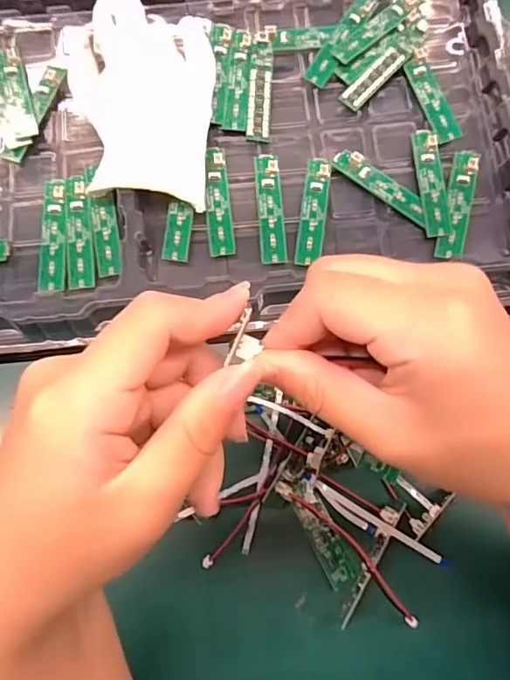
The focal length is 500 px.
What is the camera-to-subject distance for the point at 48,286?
1.114 feet

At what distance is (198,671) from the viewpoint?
33.1 cm

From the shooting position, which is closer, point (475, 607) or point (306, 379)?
point (306, 379)

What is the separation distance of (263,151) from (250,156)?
0.035ft

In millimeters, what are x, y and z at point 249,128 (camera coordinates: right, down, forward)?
(-4, -157, 372)

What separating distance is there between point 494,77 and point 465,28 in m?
0.058

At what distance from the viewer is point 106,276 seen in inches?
13.49

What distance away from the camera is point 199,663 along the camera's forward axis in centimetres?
33.2

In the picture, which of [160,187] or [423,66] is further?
[423,66]

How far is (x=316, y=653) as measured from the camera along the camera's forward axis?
33.4 cm

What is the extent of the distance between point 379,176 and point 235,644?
33.8 cm

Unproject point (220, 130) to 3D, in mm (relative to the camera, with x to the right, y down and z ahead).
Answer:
(-26, -158, 378)

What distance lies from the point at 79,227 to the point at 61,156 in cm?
6.4

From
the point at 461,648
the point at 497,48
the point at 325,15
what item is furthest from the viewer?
the point at 325,15

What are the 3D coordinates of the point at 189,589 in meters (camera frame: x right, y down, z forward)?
(-0.045, 0.169, 0.339)

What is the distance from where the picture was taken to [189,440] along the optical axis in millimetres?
149

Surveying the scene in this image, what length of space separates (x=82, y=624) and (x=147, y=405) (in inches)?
3.59

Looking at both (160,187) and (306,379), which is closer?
(306,379)

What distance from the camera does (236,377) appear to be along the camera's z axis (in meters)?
0.156

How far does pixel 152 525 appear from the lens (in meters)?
0.147

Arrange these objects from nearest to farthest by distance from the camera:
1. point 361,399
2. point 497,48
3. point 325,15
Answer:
1. point 361,399
2. point 497,48
3. point 325,15

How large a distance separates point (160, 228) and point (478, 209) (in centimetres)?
22.8

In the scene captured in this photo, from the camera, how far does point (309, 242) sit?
1.138ft
